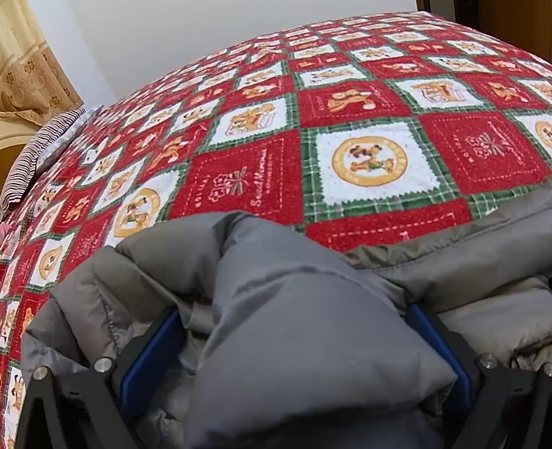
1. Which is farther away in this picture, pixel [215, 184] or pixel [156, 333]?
pixel [215, 184]
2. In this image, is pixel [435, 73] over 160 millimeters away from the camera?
yes
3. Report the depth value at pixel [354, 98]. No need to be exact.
approx. 222 millimeters
